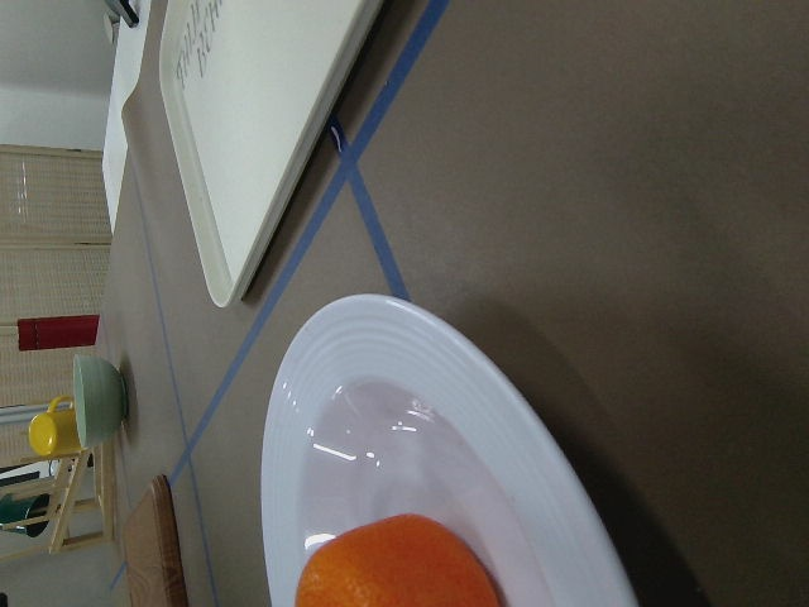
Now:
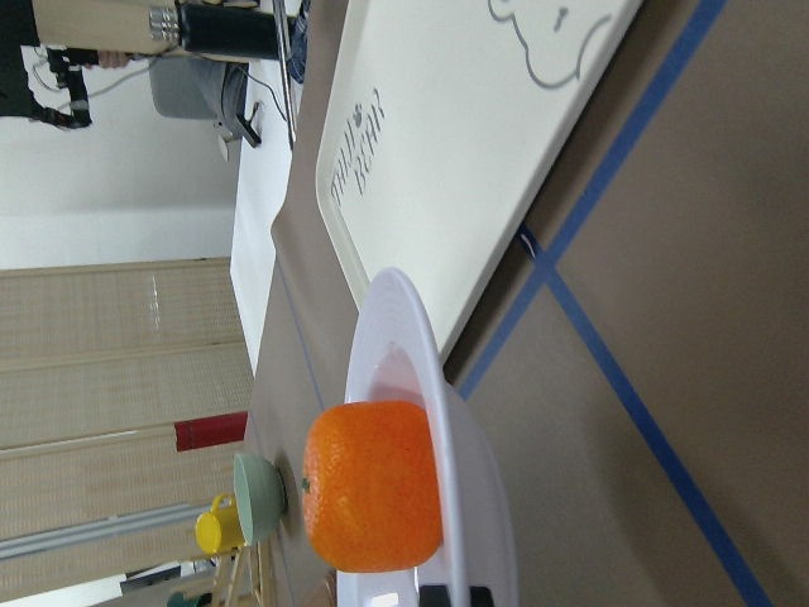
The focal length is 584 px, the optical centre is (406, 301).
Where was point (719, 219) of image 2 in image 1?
[488, 116]
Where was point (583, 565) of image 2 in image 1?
hidden
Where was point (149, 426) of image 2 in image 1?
[4, 324]
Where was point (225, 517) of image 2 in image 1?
[63, 420]
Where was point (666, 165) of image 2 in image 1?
[453, 54]
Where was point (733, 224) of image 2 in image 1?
[498, 122]
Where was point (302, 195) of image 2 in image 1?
[151, 74]
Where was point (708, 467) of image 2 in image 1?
hidden
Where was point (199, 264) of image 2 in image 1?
[71, 155]
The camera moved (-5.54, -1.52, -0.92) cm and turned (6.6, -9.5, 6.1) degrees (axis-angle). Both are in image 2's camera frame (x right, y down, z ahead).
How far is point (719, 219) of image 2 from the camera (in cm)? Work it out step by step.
Same point in image 1: (488, 116)
Lens distortion: small
With the camera's turn undone = (488, 116) rotated by (-6.6, 9.5, -6.1) degrees = (569, 170)
Shift in x = 569 - 719 = -150 px
Pixels from centre = 569 - 406 = 163 px
Depth = (focal length * move right - pixels from centre * move ahead) / shift = (584 * (-5.54) - 163 * (-0.92)) / (-150) = (-3235.36 - (-149.96)) / (-150) = -3085.4 / (-150) = 20.6 cm
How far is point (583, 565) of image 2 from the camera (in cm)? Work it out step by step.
Same point in image 1: hidden, so can't triangulate
Estimated depth ≈ 28.4 cm
